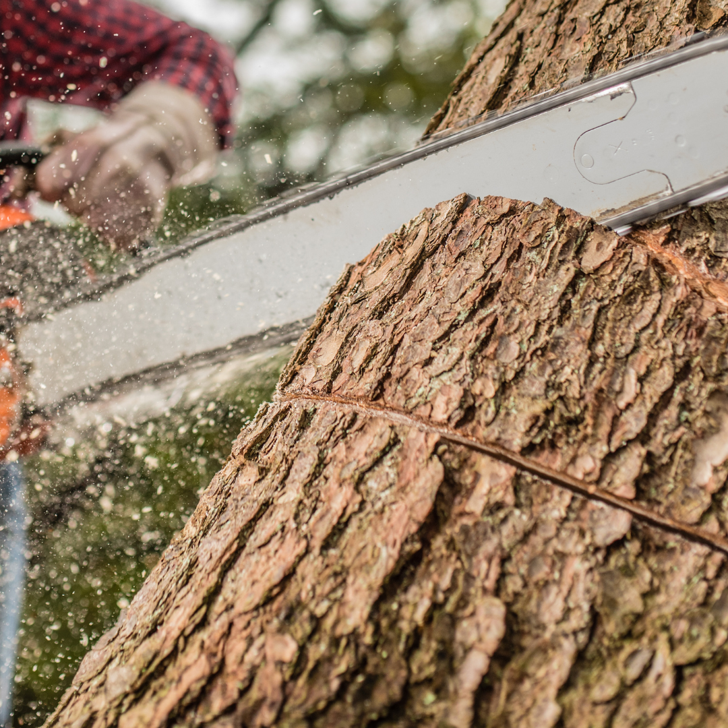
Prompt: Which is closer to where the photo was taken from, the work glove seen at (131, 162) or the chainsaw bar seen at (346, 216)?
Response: the chainsaw bar

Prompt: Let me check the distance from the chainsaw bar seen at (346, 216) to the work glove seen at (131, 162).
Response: roughly 28.9 cm

